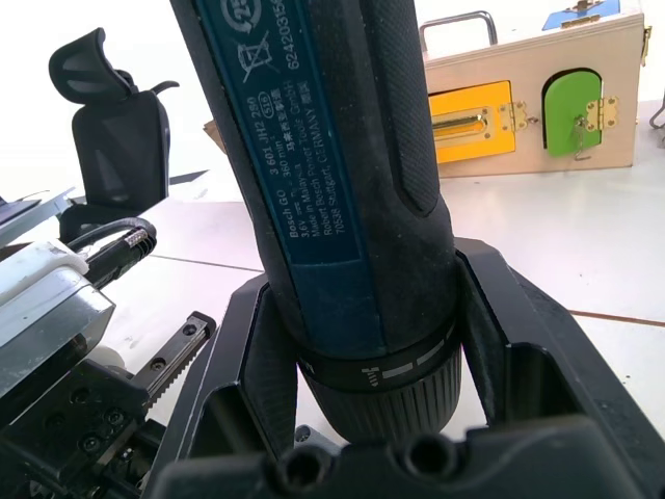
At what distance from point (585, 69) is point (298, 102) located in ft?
1.285

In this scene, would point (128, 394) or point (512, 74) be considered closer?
point (128, 394)

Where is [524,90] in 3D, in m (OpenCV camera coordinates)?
(0.179, -0.147, 0.383)

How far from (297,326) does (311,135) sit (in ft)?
0.116

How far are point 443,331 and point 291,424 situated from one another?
0.109ft

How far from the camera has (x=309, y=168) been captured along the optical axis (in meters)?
0.060

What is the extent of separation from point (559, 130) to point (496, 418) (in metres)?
0.390

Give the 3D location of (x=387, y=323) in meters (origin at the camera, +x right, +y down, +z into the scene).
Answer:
(0.009, 0.013, 0.069)

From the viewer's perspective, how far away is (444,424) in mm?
92

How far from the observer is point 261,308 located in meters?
0.076

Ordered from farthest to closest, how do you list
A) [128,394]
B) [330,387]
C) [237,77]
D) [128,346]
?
[128,346] > [128,394] > [330,387] > [237,77]

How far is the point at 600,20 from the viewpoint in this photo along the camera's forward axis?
33.7cm

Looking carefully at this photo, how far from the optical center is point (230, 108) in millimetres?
60

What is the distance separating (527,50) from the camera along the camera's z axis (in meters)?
0.365

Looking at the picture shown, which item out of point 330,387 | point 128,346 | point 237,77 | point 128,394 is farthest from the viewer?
point 128,346

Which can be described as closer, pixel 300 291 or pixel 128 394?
pixel 300 291

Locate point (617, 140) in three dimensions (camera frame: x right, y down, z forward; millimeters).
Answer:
(264, -99, 378)

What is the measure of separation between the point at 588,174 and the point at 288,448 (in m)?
0.442

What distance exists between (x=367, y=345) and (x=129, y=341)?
31.3cm

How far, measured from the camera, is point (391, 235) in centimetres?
6.3

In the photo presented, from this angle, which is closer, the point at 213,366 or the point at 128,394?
the point at 213,366

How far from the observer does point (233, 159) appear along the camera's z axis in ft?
0.213

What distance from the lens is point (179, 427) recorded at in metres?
0.058
